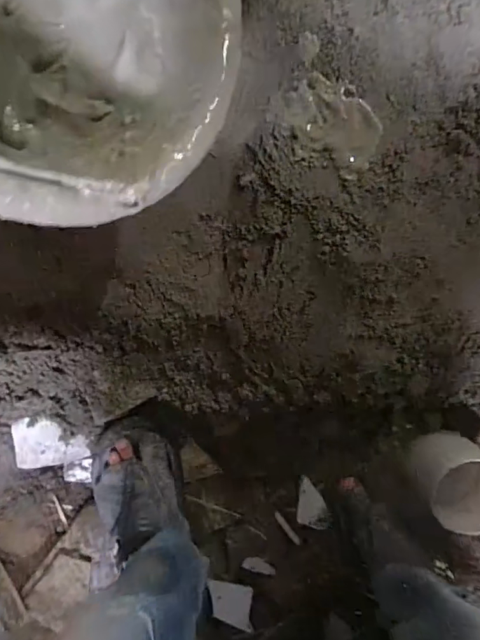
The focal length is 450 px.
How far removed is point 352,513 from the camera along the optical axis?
1.837 ft

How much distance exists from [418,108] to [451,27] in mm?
74

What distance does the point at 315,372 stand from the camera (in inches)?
18.86

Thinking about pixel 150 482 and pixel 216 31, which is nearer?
pixel 216 31

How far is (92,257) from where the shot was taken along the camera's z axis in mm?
452

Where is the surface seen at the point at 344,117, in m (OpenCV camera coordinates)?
(0.098, -0.190, 0.441)

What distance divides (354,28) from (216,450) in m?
0.48

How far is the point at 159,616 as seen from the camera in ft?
1.04

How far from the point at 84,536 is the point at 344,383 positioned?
0.39 m

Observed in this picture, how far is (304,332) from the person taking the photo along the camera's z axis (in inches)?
18.64

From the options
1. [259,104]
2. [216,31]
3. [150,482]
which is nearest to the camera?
[216,31]

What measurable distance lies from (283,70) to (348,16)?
0.07m

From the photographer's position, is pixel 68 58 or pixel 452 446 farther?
pixel 452 446

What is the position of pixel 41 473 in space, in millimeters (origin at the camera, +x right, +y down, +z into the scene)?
(-252, 195, 558)

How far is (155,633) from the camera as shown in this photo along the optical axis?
304 mm

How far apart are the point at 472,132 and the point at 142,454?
483 millimetres

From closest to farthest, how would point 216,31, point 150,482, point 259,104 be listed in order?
point 216,31 < point 259,104 < point 150,482

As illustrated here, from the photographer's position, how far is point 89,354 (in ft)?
1.59

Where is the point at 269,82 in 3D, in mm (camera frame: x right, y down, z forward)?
(28, -223, 437)

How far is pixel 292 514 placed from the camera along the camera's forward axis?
57.7cm

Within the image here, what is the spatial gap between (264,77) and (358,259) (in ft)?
0.63

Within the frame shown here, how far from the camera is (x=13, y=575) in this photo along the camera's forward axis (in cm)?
58.4

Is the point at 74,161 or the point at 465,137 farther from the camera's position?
the point at 465,137
